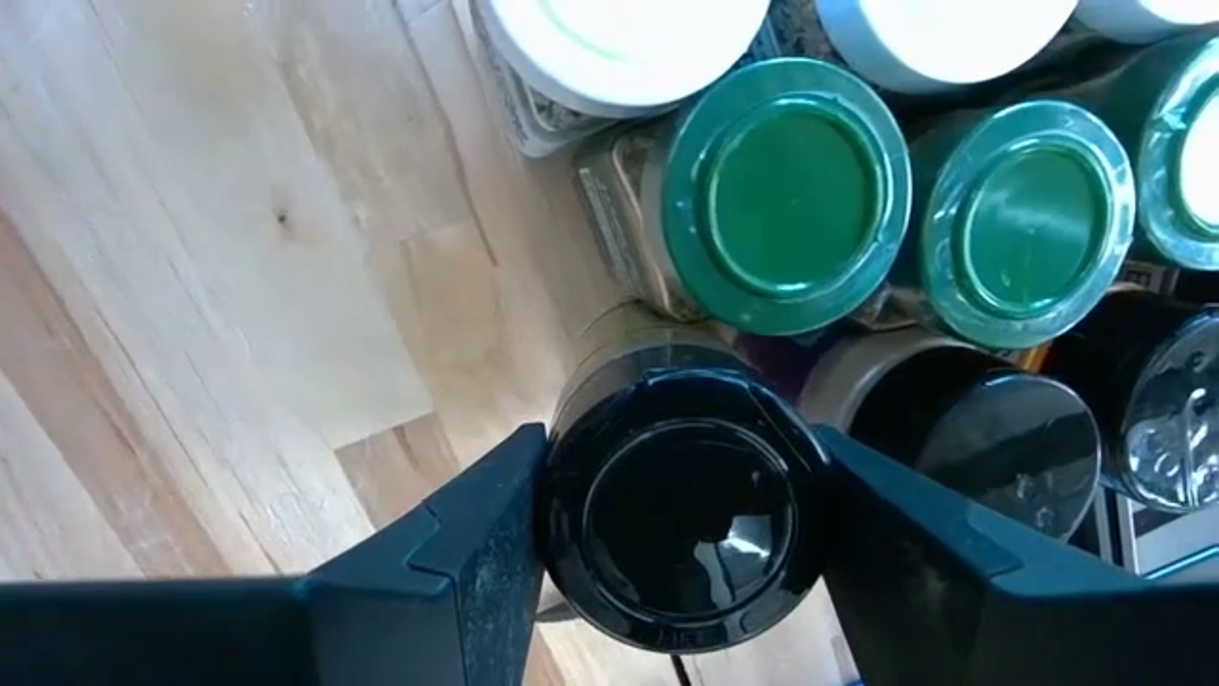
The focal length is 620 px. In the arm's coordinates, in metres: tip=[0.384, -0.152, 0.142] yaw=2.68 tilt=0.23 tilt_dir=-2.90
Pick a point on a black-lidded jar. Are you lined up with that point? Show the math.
Black-lidded jar: pixel (680, 513)
Going straight down, the gripper lands at: (683, 450)
Error right in the picture ≈ -0.006 m
Error up in the picture ≈ -0.002 m
Picture right, in the arm's axes = (cos(yaw), sin(yaw)) = (cos(2.68), sin(2.68)) = (-0.895, 0.445)
Picture up, in the arm's axes = (-sin(yaw), cos(yaw)) = (-0.445, -0.895)
Move = error right · picture right + error up · picture up = -0.006 · (-0.895, 0.445) + (-0.002) · (-0.445, -0.895) = (0.006, -0.001) m
Goal = tip + move = (0.384, -0.152) + (0.006, -0.001) = (0.390, -0.153) m
Distance to move = √(0.006² + (-0.001)²) = 0.006 m
Lined up (within 0.02 m)? 0.006 < 0.02, so yes
